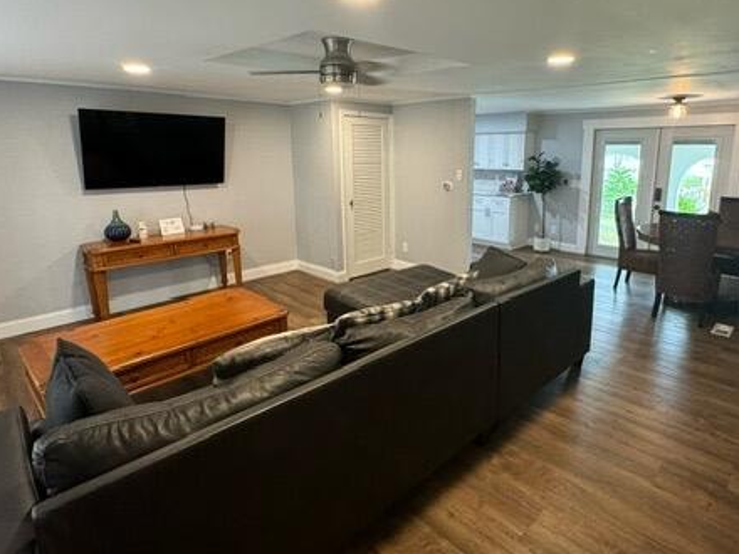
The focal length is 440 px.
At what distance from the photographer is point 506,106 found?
555 cm

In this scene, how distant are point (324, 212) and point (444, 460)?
3.72m

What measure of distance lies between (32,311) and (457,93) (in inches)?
176

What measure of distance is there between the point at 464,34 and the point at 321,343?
1.63m

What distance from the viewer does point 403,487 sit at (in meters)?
1.98

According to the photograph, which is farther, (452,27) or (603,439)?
(603,439)

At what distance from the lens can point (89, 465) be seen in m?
1.25

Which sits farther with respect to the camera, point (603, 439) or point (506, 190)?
point (506, 190)

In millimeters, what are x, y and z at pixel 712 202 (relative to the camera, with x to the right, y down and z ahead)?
(4281, -927, 4876)

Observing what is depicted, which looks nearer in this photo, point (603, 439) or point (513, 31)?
point (513, 31)

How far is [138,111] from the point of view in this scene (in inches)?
172

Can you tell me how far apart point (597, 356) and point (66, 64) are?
14.5 feet

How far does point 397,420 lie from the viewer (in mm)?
1853

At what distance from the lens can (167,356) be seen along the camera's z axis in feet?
8.93

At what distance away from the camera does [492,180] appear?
690cm

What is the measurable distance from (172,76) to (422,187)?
2.85 metres

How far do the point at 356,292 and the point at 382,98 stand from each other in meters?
2.63

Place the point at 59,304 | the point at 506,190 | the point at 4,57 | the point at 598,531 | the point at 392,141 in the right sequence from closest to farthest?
the point at 598,531 → the point at 4,57 → the point at 59,304 → the point at 392,141 → the point at 506,190

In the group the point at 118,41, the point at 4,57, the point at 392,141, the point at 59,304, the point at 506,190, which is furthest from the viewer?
the point at 506,190

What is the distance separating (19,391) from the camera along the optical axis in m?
3.33

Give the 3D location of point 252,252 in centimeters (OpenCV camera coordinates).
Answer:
(-138, -34, 556)

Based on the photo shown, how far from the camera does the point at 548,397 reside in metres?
2.86

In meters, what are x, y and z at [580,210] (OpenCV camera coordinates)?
(3.19, -1.01, 6.14)
